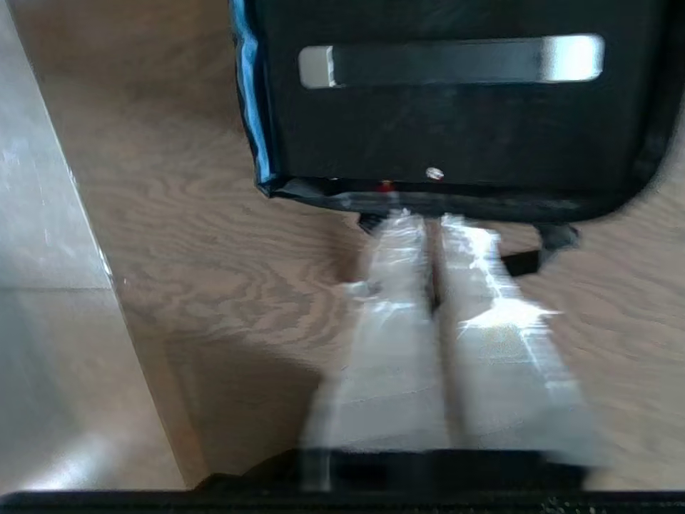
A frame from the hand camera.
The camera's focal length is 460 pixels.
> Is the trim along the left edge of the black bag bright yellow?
No, the trim along that edge is blue.
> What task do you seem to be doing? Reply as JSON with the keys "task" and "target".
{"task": "apparently reaching toward or handling a bag or case", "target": "black bag or case with blue trim"}
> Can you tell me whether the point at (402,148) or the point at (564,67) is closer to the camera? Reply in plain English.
In this photo, of the point at (402,148) and the point at (564,67), the one closer to the camera is the point at (564,67).
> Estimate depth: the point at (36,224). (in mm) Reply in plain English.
The camera is separated from the point at (36,224) by 762 millimetres.
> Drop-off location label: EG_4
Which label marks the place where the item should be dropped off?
The drop-off location label is EG_4.
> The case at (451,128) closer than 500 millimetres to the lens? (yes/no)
yes
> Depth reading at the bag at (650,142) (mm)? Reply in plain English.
The image puts the bag at (650,142) at a depth of 262 millimetres.
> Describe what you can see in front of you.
Two gripper fingers that look wrapped in clear, shiny material reach toward a black bag or case with blue trim and a strap-like handle with silvery ends. It rests on a brown wood-grain surface, with a shiny metallic surface along the left side. The picture is somewhat blurred.
